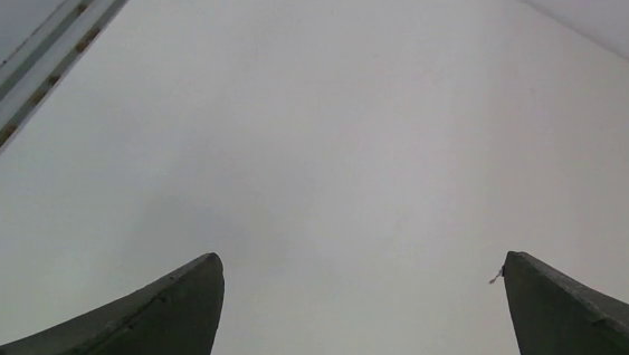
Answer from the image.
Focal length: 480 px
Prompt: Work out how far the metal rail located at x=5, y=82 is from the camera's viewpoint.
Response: 17.1 inches, roughly.

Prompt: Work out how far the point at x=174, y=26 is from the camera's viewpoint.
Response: 18.8 inches, roughly.

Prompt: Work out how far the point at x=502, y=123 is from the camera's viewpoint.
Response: 21.7 inches, roughly.

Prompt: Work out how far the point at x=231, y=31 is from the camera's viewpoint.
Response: 19.5 inches, roughly.

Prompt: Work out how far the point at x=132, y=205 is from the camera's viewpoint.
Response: 15.0 inches, roughly.

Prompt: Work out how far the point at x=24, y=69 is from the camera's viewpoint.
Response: 17.4 inches, roughly.

